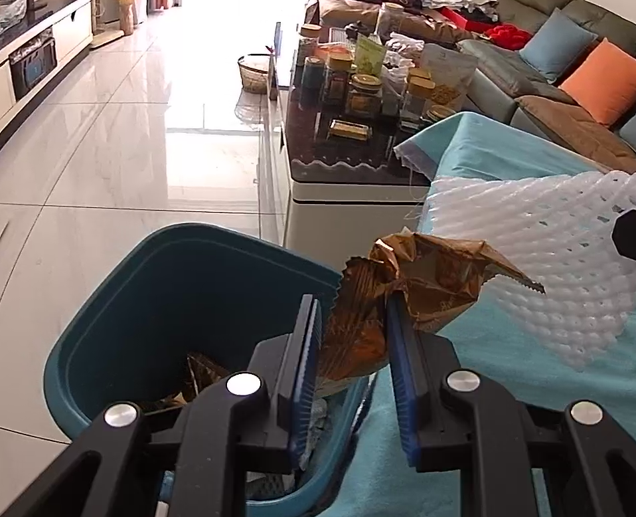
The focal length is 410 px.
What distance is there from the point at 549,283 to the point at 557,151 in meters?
0.356

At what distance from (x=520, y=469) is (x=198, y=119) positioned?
1.955 meters

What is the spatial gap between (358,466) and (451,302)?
90 mm

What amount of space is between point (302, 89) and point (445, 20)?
1763 mm

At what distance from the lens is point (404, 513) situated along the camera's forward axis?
15.2 centimetres

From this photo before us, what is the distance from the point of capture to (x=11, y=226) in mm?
1143

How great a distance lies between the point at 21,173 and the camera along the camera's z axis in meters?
1.336

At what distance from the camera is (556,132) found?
1.403 meters

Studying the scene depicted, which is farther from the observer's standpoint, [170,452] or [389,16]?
[389,16]

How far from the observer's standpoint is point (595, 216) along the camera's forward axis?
0.147m

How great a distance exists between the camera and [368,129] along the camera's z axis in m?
1.001

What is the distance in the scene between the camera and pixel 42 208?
4.039 feet

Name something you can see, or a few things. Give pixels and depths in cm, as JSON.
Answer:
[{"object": "teal bin", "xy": [115, 304], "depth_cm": 29.7}, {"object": "gold wrapper", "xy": [407, 284], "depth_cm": 13.5}]

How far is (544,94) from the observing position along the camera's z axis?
1.648 m

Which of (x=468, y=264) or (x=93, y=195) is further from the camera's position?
(x=93, y=195)

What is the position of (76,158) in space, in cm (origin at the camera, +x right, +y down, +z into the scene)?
(-102.3, -37.7, 146.0)

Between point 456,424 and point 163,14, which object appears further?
point 163,14

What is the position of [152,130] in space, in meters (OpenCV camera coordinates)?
(-0.759, -0.551, 1.676)
